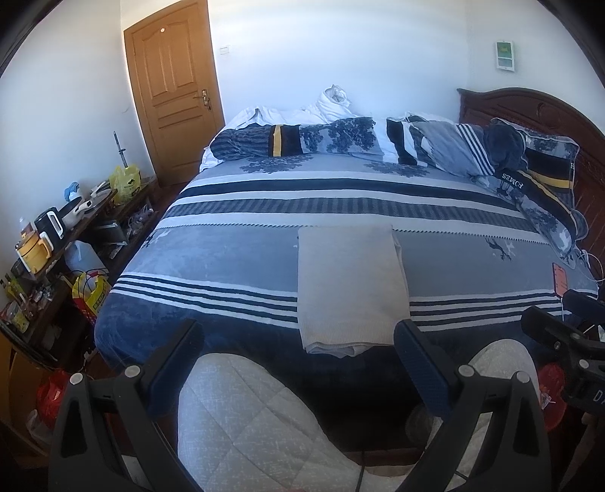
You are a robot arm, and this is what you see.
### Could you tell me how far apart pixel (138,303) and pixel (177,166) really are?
around 2325 mm

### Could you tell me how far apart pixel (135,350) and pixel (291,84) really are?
around 2185 mm

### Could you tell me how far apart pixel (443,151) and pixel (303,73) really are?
around 1480 mm

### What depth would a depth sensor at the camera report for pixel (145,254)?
around 662 mm

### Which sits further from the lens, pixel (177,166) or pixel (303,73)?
pixel (177,166)

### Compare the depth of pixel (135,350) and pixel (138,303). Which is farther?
pixel (138,303)

